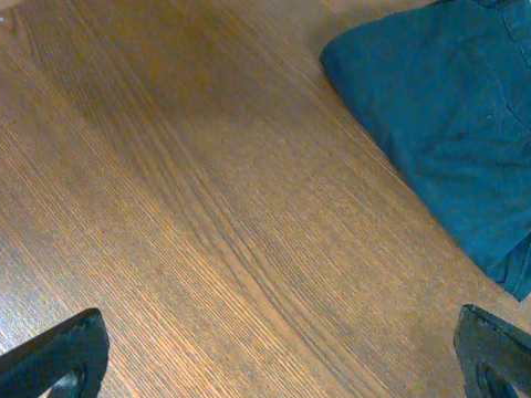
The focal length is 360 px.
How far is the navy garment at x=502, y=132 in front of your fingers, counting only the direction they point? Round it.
About 24 centimetres
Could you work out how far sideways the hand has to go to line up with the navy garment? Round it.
Right by 20 centimetres
